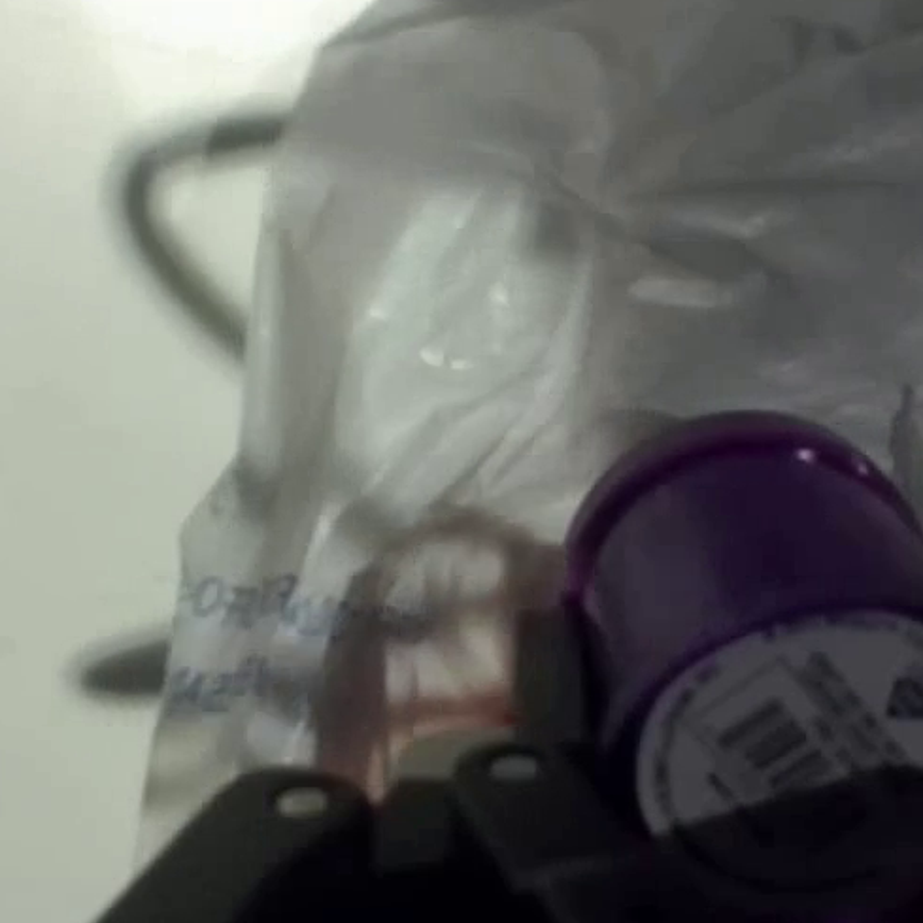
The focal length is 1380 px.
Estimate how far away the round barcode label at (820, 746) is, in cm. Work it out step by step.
Actual span ≈ 2.6 cm
Edge pixels: (807, 620), (836, 893)
Span in the image = √((836 − 807)² + (893 − 620)²) = 275 px
Distance from the camera = focal length × actual span ÷ span in the image = 1380 × 2.6 ÷ 275 = 13.0 cm
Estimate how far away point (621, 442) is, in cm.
18.8
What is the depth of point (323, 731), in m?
0.189
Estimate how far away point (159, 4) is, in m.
0.191
